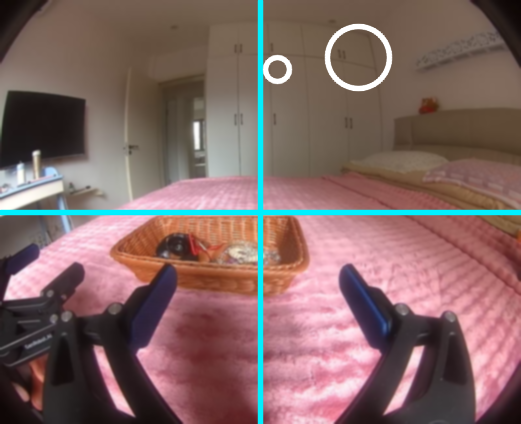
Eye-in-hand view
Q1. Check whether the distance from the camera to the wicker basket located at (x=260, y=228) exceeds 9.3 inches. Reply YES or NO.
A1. YES

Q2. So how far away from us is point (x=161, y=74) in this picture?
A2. Maybe 87.4 inches.

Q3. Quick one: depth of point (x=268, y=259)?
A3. Somewhere near 12.2 inches.

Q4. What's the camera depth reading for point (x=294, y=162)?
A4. Around 84.6 inches.

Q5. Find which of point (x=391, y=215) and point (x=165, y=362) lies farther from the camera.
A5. I'd go with point (x=391, y=215).

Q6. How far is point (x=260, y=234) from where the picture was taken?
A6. I'd say 15.3 inches.

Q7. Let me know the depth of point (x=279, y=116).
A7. Looks like 78.9 inches.

